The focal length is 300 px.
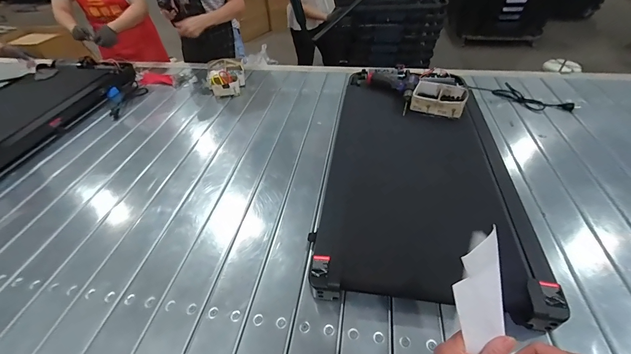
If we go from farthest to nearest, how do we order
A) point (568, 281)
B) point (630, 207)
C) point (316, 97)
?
point (316, 97)
point (630, 207)
point (568, 281)

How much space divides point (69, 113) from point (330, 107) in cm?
113.2

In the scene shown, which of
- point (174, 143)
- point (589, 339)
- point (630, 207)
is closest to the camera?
point (589, 339)

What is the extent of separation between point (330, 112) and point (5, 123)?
155.7cm

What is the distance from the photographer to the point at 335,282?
622 mm

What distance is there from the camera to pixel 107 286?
72.0cm

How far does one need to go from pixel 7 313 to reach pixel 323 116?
109.3 centimetres

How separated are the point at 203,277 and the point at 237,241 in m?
0.118

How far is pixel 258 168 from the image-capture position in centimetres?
104.5

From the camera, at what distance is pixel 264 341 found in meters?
0.610

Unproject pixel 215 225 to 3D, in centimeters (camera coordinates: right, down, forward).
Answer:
(-28.1, 13.7, 84.7)

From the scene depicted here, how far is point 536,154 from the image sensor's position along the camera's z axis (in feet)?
3.412

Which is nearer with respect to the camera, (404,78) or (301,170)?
(301,170)

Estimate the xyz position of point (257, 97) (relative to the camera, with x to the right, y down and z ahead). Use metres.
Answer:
(-0.287, -0.392, 1.490)

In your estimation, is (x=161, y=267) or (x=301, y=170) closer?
(x=161, y=267)

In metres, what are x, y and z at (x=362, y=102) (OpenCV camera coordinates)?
(0.191, -0.303, 1.235)

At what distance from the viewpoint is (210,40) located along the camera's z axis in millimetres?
1733

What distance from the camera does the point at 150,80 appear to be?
5.332ft

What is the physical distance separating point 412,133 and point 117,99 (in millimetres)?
1404

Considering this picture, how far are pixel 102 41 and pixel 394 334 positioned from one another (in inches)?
69.91

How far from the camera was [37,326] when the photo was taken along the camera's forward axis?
2.195 ft

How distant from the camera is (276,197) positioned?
2.996 ft

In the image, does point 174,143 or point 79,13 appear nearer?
point 174,143
